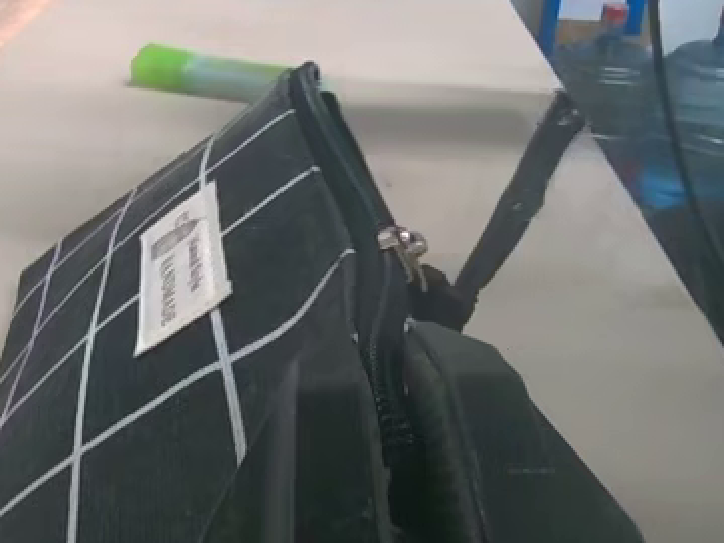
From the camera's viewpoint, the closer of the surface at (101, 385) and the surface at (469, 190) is the surface at (101, 385).
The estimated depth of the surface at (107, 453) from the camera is 6 inches.
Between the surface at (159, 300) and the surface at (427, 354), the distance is 5 inches.
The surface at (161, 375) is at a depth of 6 inches.
